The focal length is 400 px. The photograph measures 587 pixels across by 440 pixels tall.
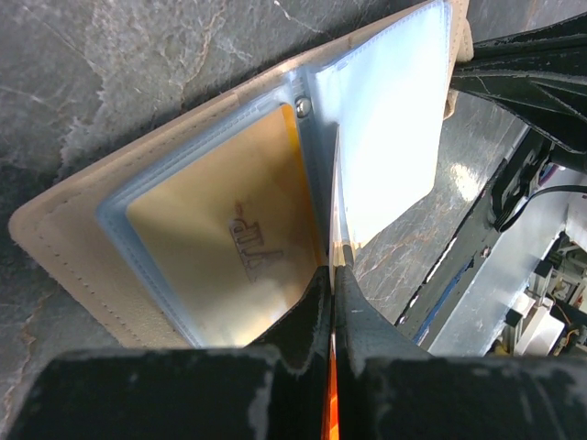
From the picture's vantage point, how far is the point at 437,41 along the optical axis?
139 mm

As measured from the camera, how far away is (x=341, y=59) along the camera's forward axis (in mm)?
117

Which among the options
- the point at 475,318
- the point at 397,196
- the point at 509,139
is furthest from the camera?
the point at 475,318

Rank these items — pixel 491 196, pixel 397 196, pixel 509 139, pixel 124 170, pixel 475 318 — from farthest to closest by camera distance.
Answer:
pixel 475 318 > pixel 491 196 > pixel 509 139 > pixel 397 196 > pixel 124 170

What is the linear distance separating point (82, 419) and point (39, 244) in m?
0.068

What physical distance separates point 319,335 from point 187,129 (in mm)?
59

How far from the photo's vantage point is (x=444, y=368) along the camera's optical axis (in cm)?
3.1

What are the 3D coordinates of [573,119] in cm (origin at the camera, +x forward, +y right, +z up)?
(16.9, 12.9, 4.7)

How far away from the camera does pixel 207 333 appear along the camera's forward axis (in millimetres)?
126

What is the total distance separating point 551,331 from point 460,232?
736mm

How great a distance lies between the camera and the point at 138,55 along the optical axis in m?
0.090

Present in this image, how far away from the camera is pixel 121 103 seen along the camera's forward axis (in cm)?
9.3

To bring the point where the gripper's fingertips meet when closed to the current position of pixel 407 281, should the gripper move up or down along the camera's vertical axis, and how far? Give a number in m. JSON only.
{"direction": "down", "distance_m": 0.024}

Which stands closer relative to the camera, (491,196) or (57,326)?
(57,326)

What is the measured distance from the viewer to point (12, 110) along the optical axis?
0.081 metres

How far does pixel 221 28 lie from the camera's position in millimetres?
100

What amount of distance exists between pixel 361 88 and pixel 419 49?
0.097ft

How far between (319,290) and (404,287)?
174mm

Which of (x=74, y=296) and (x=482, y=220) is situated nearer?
(x=74, y=296)

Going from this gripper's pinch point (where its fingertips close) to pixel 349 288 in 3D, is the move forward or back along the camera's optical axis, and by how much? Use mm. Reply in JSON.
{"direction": "back", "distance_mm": 36}

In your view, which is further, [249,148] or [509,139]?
[509,139]

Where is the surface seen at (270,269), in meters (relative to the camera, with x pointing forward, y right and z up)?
(0.135, -0.007, -0.016)

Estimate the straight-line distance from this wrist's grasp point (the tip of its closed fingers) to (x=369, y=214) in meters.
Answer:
0.034

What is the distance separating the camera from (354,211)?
16.0 cm

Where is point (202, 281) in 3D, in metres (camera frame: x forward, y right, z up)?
(0.117, -0.026, -0.018)

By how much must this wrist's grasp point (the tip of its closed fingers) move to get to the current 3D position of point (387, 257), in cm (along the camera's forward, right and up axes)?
(7.9, 4.0, -0.3)

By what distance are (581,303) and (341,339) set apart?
569.3 centimetres
